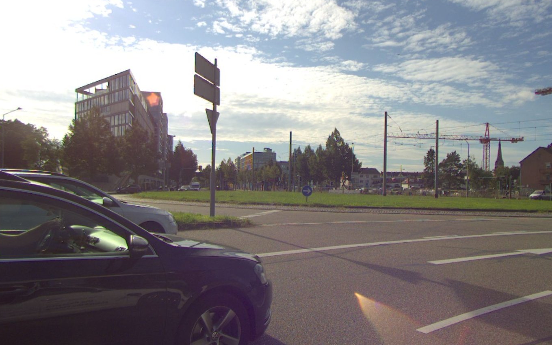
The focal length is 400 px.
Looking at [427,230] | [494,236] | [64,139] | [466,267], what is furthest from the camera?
[64,139]

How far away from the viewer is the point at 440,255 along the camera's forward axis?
8.11 m

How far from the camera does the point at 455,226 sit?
13321 mm

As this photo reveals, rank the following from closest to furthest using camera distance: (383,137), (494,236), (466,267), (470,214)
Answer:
1. (466,267)
2. (494,236)
3. (470,214)
4. (383,137)

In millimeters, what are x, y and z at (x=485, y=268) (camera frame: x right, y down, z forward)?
(3624, 1607, 7130)

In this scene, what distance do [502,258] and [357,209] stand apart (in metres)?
10.8

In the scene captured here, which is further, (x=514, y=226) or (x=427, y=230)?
(x=514, y=226)

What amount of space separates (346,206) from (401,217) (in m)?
4.73

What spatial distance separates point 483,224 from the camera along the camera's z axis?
14.0 metres

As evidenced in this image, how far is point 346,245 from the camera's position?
9.03m

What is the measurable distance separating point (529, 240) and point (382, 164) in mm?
32035

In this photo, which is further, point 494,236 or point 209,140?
point 209,140

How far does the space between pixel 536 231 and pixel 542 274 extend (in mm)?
6625

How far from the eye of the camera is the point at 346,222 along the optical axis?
13444 mm

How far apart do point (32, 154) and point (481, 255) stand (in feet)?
185

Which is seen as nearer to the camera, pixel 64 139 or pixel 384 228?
pixel 384 228

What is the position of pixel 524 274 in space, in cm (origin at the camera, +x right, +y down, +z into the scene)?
(410, 164, 684)

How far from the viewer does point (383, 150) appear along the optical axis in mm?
42290

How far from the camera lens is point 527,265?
7.50 metres

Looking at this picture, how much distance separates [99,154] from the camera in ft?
197

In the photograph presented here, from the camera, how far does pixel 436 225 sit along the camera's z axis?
13.3 meters

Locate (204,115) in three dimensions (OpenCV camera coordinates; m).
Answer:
(-2.30, -1.76, 12.65)

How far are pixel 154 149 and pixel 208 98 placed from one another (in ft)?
196
